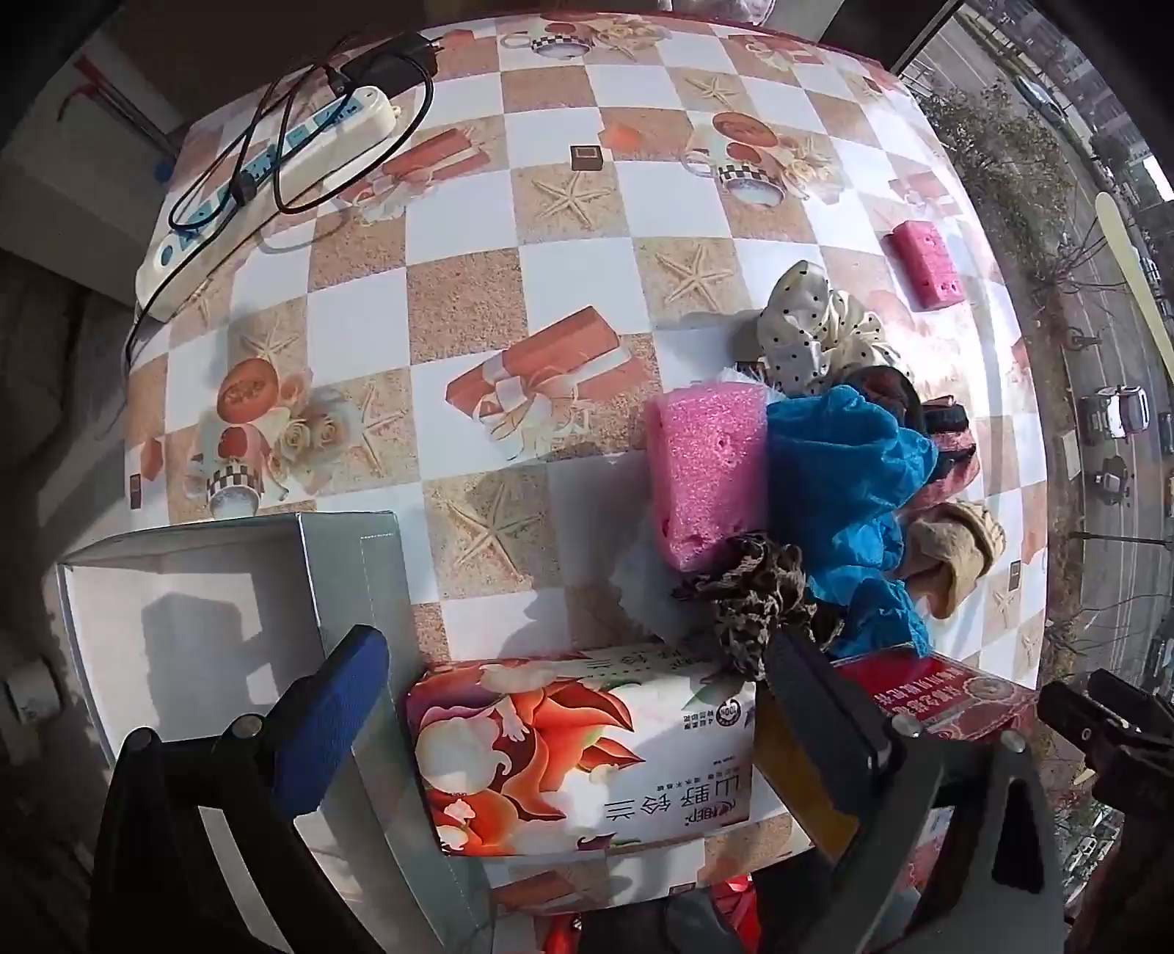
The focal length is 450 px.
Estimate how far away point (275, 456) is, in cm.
21.9
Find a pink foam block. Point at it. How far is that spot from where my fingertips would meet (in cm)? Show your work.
Where the fingertips would meet: pixel (575, 617), depth ~ 13.1 cm
Pink foam block: pixel (706, 432), depth ~ 16.2 cm
Forward = object depth - fingertip depth = 16.2 - 13.1 = 3.1 cm
Right of the fingertips ~ 4.9 cm
Down from the fingertips ~ -6.0 cm
Straight-line distance = sqrt(forward**2 + right**2 + down**2) = sqrt(3.1**2 + 4.9**2 + (-6.0)**2) = 8.3 cm
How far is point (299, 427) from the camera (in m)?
0.22
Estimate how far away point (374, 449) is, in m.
0.22
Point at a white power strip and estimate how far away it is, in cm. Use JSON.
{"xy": [356, 140], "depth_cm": 20.3}
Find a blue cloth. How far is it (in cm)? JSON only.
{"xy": [841, 461], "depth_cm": 14.0}
